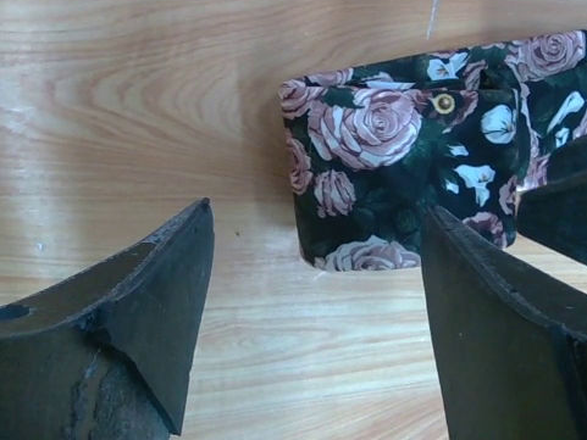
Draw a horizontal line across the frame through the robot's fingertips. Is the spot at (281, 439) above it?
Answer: No.
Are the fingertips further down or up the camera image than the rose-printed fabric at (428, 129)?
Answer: Down.
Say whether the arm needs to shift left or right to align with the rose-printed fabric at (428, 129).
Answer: Right.
